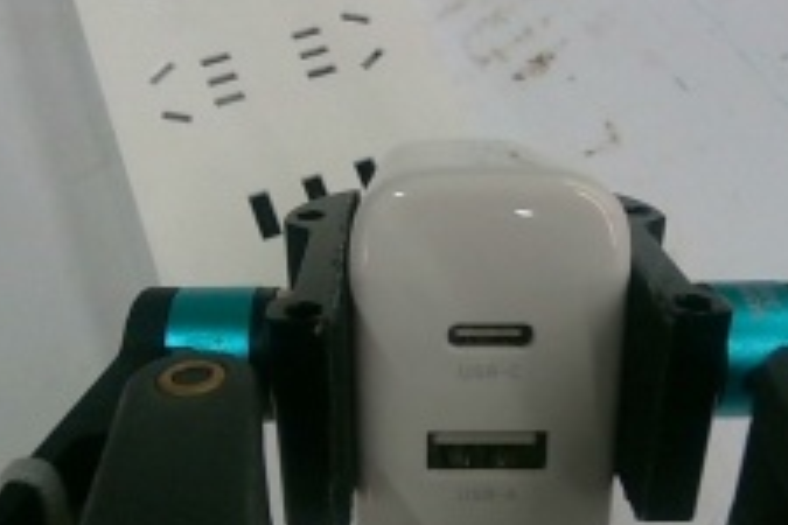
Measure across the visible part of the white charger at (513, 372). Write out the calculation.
Actual size ≈ 3.3 cm
Opposite edges: (358, 372), (618, 372)
Size in the image = 618 - 358 = 260 px
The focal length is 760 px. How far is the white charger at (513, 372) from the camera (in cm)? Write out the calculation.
Depth = focal length × actual size / size in the image = 760 × 3.3 / 260 = 9.6 cm
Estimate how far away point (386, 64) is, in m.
0.20
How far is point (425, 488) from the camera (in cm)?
9.9
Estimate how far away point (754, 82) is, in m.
0.24
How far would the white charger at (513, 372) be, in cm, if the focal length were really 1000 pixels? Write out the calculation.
Depth = focal length × actual size / size in the image = 1000 × 3.3 / 260 = 12.7 cm
